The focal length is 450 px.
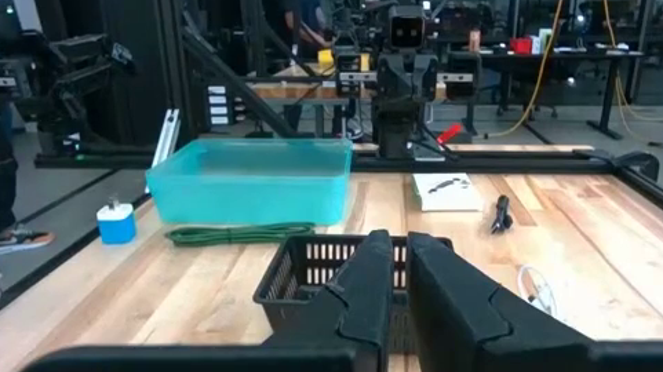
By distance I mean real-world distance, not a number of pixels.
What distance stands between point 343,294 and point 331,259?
357mm

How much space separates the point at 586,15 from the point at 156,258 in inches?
159.11

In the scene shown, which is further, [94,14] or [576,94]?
[576,94]

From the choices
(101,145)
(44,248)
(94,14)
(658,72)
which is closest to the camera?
(44,248)

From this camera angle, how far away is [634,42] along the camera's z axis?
11.624 feet

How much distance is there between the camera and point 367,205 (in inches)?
24.65

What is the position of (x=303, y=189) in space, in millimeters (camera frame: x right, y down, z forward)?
(-32, 4, 550)

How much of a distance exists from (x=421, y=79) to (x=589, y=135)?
3.652 meters

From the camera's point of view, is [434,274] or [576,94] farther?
[576,94]

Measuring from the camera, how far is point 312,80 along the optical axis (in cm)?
181.3

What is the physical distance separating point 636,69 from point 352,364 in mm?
5115

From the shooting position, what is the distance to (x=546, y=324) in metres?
0.062

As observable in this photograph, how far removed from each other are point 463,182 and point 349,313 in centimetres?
62.3

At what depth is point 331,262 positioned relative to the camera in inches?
16.82

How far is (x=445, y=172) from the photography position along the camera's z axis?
74.5cm

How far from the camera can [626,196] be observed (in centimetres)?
62.1

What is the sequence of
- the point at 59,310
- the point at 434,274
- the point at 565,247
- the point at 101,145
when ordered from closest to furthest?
1. the point at 434,274
2. the point at 59,310
3. the point at 565,247
4. the point at 101,145

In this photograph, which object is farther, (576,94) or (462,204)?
(576,94)

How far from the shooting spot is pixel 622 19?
11.528 ft

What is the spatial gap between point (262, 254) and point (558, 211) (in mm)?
394

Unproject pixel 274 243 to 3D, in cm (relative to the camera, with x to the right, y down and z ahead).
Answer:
(-6.5, 6.7, 53.2)

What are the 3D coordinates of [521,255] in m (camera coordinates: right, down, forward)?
(0.210, 0.077, 0.480)

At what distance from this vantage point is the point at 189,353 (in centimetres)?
3.6
